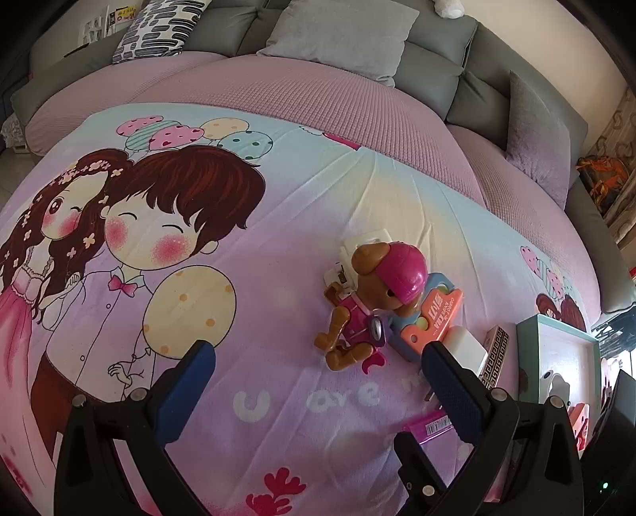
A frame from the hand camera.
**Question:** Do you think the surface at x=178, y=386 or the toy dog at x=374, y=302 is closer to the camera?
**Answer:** the surface at x=178, y=386

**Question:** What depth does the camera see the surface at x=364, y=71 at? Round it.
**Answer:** roughly 49 centimeters

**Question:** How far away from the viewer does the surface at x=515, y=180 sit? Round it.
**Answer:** roughly 45 centimeters

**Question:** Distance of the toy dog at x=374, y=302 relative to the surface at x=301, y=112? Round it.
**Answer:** roughly 32 centimeters

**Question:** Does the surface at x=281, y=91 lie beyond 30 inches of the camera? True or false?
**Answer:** false

